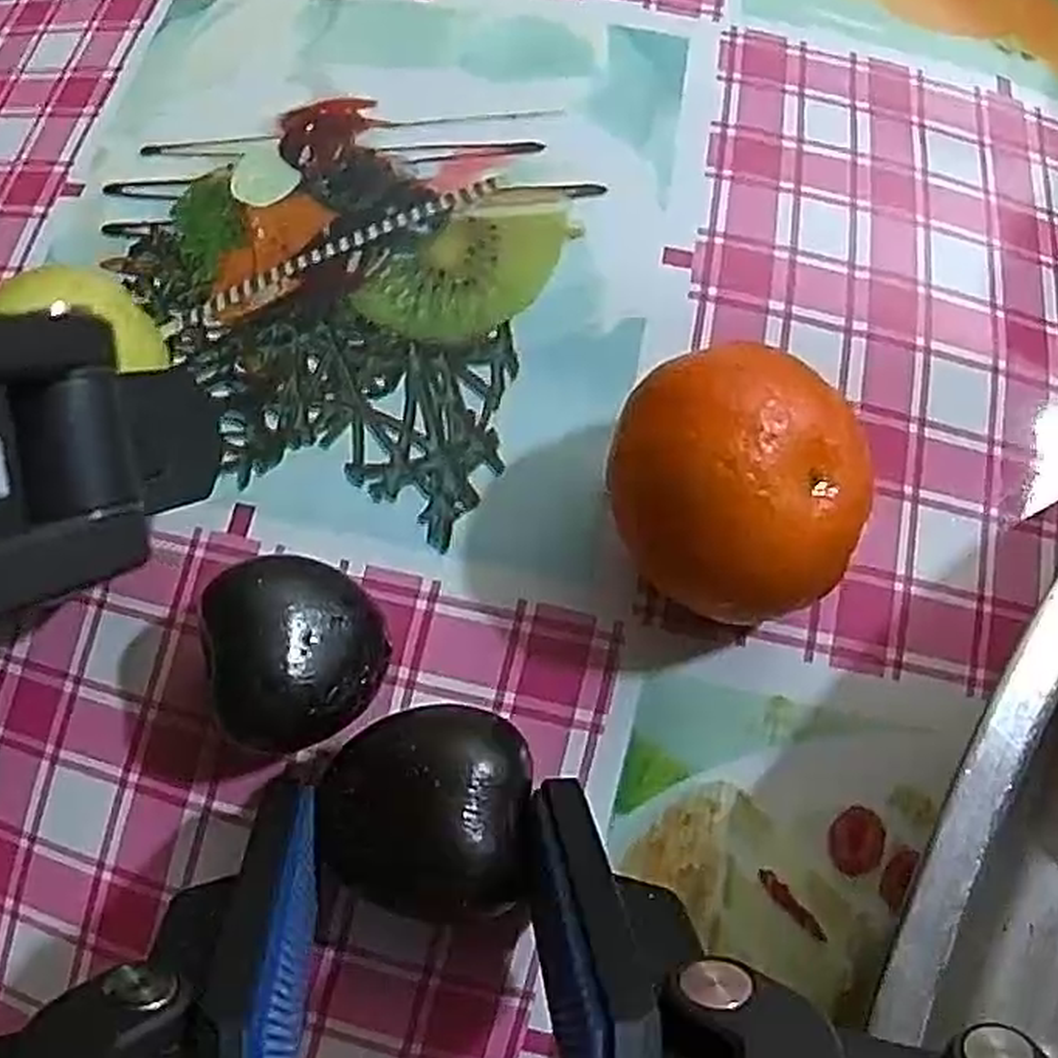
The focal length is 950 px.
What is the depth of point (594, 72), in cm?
16.1
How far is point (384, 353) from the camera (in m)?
0.151
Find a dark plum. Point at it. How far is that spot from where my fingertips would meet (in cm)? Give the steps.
Where the fingertips would meet: at (421, 827), depth ≈ 12.9 cm
Dark plum: at (425, 810), depth ≈ 11.1 cm
Forward = object depth − fingertip depth = 11.1 − 12.9 = -1.8 cm
Right of the fingertips ≈ 0.0 cm
Down from the fingertips ≈ -0.7 cm
Total distance = √(forward² + right² + down²) = √((-1.8)² + 0.0² + (-0.7)²) = 1.9 cm
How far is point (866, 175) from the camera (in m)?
0.148
